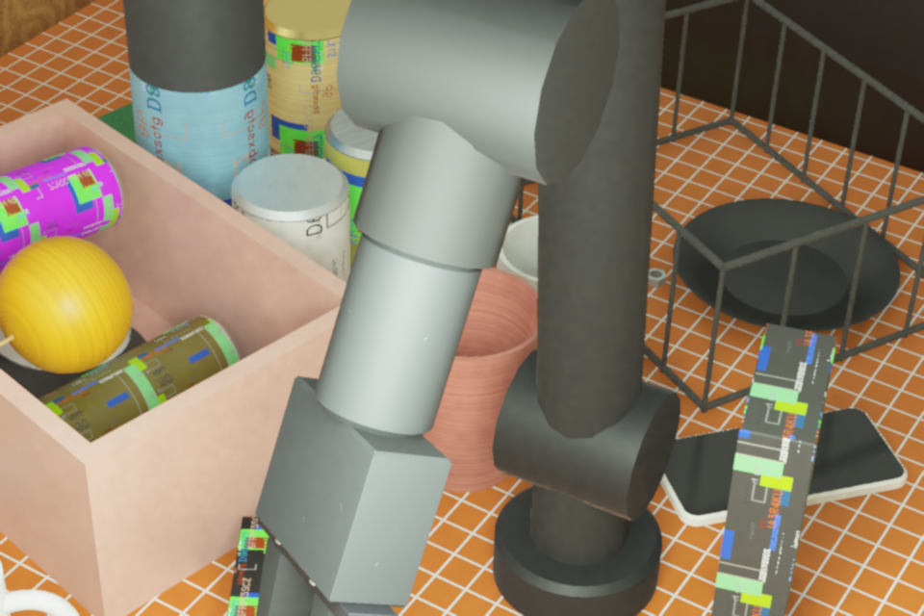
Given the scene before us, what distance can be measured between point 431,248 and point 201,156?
0.57m

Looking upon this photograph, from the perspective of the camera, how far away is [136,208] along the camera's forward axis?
1206 mm

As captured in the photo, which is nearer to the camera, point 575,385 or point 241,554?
point 575,385

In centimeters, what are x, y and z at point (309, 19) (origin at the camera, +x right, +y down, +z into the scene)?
(-10.9, -20.6, 134.9)

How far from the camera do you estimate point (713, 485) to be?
3.677 ft

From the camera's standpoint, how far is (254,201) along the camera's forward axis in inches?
45.86

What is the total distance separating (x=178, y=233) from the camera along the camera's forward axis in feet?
3.87

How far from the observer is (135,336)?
122.1cm

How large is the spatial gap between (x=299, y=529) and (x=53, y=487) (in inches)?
13.02

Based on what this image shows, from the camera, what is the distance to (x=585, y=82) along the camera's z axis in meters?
0.67

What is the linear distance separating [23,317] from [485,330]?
27.4cm

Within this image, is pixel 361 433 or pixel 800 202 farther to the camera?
pixel 800 202

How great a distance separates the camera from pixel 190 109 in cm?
118.6

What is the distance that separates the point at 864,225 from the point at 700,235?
0.17 metres

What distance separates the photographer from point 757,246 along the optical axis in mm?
1323

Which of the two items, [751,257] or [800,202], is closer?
[751,257]

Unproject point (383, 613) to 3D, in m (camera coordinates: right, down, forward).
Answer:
(-0.029, 0.112, 0.690)

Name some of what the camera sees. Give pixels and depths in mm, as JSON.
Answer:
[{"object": "nut", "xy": [656, 277], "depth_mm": 1297}, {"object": "box", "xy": [773, 472], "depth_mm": 920}]
